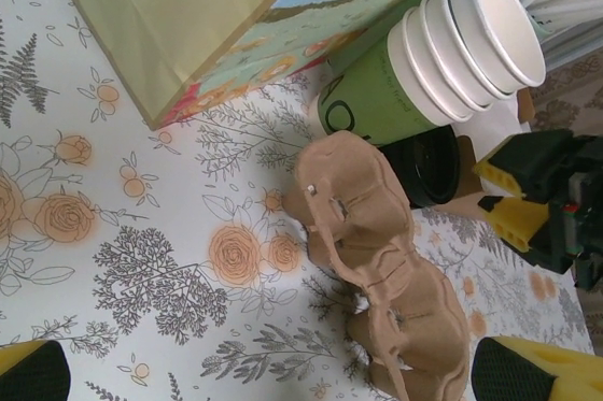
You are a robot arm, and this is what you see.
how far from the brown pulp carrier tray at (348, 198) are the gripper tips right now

Something like 261 mm.

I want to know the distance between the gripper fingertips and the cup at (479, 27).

Around 229 mm to the cup at (479, 27).

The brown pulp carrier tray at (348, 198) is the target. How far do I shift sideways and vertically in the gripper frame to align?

Move 68 mm right and 73 mm down.

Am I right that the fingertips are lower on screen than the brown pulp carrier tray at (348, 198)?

Yes.

